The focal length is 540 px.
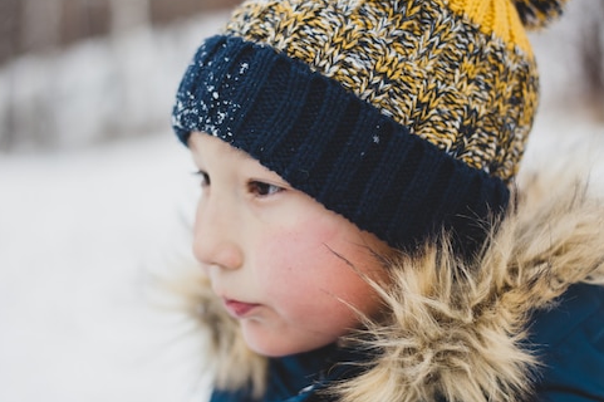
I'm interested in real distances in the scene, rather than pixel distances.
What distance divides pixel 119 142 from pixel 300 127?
9327mm

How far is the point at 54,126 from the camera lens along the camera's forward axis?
36.3ft

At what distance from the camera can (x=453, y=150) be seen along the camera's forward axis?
39.7 inches

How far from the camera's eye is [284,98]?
0.98m

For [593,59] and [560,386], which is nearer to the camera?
[560,386]

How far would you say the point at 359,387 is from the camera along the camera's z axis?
3.00 feet

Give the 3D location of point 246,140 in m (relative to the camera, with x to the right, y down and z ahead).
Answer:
(-0.10, -0.11, 0.97)

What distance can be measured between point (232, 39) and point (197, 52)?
13 centimetres

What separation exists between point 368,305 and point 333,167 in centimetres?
27

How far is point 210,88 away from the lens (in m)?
1.04

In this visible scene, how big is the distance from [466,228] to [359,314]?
0.90 feet

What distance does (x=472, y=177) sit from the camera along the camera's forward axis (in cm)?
103

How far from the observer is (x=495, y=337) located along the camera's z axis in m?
0.89

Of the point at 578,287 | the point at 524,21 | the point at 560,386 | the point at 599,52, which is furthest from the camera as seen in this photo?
the point at 599,52

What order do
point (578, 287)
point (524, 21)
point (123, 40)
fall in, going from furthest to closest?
point (123, 40) > point (524, 21) > point (578, 287)

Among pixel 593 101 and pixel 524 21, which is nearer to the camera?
pixel 524 21

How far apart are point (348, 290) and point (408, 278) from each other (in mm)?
112

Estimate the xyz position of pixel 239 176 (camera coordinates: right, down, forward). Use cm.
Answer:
(-12, -4, 100)

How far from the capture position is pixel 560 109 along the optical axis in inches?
193

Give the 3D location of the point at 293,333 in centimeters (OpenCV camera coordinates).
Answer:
(-2, 25, 101)

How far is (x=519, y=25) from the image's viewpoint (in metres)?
1.17

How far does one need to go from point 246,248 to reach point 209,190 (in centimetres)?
15

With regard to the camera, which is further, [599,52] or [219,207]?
[599,52]
